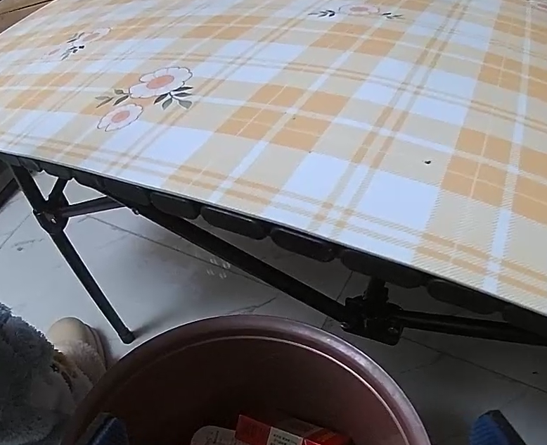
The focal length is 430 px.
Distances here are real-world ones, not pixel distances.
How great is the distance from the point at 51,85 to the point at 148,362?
226 mm

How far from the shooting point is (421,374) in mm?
600

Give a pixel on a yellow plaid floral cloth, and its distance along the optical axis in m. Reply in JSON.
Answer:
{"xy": [441, 114], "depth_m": 0.195}

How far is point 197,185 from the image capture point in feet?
0.580

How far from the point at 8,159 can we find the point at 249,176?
7.00 inches

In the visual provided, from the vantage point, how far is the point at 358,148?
18.1cm

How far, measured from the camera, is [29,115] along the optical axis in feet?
0.867

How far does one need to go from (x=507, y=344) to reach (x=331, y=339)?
1.564 ft

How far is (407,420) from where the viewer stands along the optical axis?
24.1cm

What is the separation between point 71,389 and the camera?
0.489 meters

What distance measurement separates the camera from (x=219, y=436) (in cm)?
34.9

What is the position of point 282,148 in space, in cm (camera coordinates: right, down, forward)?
(0.4, -3.2, 18.7)

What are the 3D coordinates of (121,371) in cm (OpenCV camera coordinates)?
(-11.4, 10.6, 29.3)

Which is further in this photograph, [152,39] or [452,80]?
[152,39]

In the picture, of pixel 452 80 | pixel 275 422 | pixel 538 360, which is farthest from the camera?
pixel 538 360

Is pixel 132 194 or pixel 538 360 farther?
pixel 538 360

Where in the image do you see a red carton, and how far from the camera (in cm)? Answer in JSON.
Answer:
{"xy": [294, 437], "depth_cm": 32.4}

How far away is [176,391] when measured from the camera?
33.1 centimetres

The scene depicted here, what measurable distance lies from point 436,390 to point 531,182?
515 millimetres
